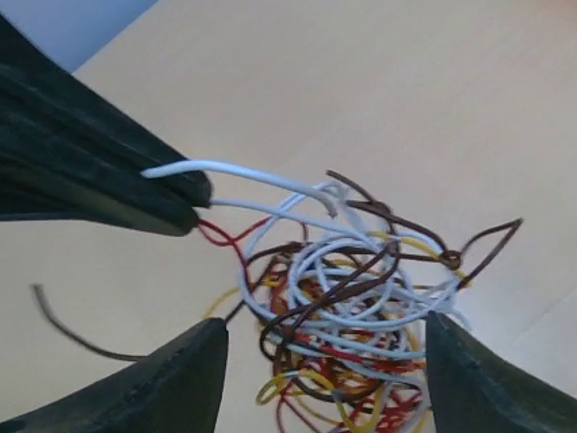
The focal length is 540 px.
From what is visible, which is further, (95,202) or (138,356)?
(138,356)

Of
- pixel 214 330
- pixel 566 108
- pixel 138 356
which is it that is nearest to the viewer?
pixel 214 330

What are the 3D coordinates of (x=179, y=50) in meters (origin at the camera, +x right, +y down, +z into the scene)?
(-0.100, -0.154, 0.525)

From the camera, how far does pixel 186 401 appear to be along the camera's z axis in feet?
0.377

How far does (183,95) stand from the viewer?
485mm

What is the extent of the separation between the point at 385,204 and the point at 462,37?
0.141 meters

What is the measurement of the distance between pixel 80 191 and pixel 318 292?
0.227 ft

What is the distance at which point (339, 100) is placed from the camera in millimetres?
397

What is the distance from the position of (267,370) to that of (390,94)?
20.6cm

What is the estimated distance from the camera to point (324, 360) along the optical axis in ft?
0.508

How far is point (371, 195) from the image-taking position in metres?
0.339

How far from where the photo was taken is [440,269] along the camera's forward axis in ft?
0.960

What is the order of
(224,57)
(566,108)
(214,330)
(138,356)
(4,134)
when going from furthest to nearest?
(224,57) > (138,356) > (566,108) > (214,330) > (4,134)

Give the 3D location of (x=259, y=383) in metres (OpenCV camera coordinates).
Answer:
(-0.017, 0.097, 0.308)

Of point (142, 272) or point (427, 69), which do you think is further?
point (142, 272)

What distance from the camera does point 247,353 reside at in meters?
0.322

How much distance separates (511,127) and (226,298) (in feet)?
0.682

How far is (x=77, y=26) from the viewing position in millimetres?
623

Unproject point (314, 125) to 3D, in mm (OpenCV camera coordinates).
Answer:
(20, -66, 394)

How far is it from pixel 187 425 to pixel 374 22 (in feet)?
1.229

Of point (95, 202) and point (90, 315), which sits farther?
point (90, 315)

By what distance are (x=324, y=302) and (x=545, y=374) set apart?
0.155 meters

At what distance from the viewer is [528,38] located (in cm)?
34.6
